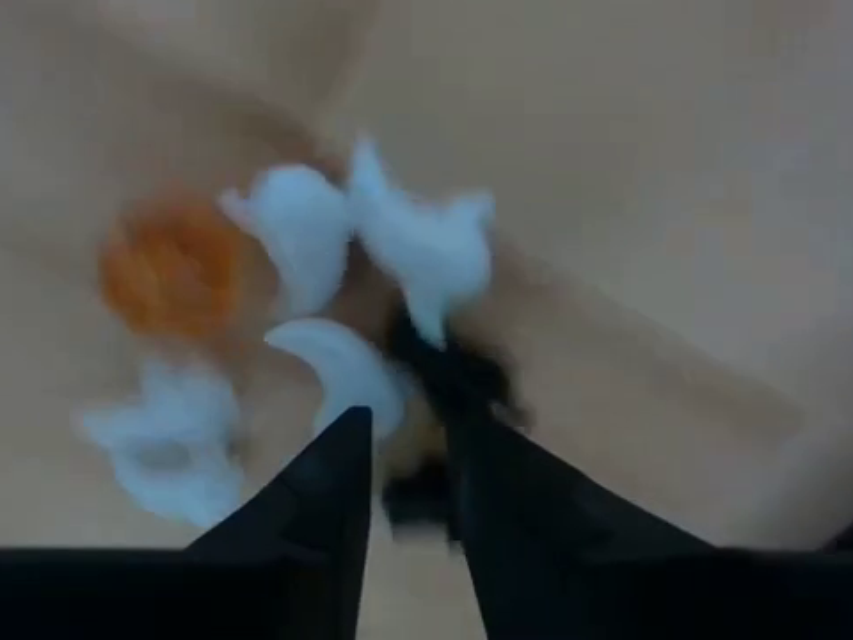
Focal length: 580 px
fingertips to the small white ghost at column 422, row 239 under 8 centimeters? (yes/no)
yes
